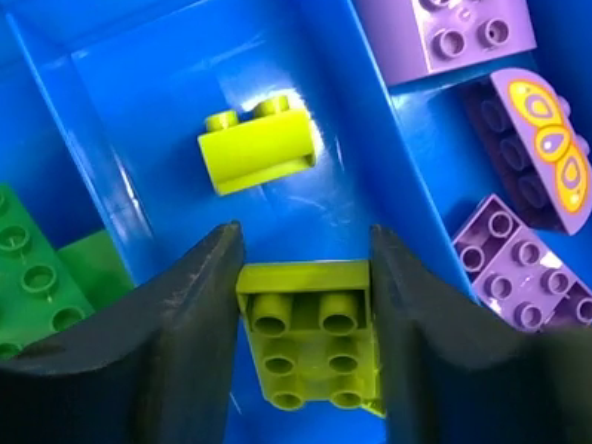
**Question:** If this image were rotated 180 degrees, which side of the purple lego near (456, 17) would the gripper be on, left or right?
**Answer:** Right.

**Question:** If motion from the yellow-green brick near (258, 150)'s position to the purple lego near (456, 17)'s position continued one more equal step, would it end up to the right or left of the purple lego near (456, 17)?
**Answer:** Right.

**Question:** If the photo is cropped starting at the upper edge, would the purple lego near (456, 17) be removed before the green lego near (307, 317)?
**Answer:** Yes.

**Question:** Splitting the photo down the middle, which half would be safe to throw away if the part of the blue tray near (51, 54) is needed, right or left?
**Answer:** Right.

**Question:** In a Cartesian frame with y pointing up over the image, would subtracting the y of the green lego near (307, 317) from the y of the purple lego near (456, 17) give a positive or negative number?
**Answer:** Positive.

